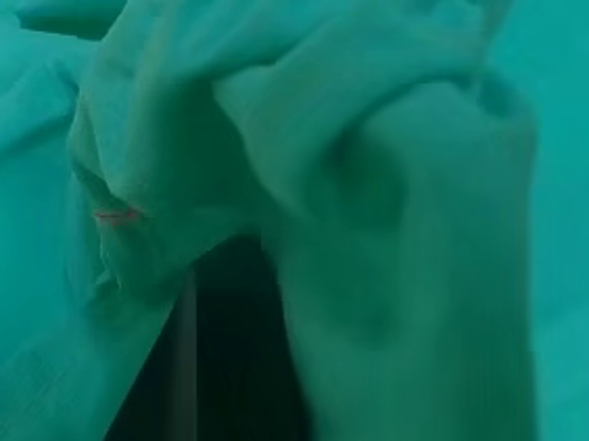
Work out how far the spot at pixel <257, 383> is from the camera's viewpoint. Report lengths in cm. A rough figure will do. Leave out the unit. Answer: 7
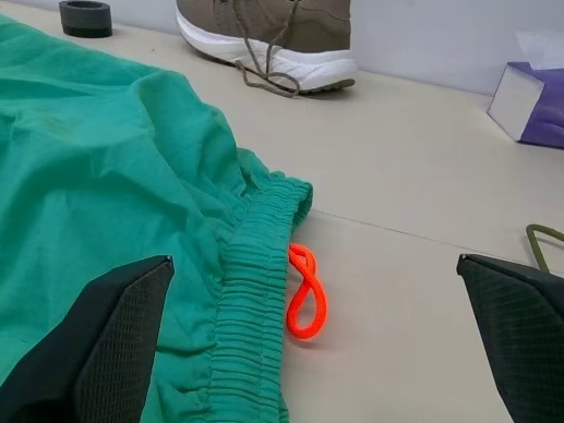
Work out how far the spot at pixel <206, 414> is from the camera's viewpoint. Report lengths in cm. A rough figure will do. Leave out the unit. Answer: 14
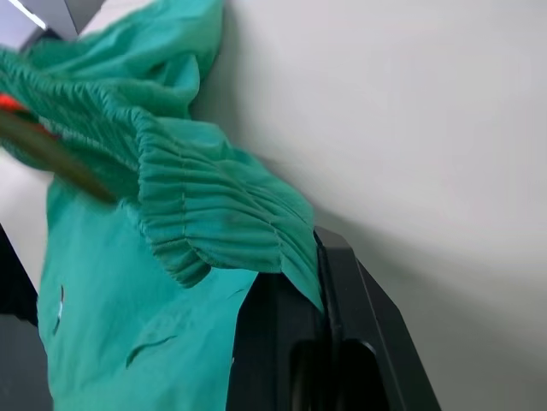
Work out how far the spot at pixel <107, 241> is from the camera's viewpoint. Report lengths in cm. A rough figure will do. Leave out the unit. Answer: 21
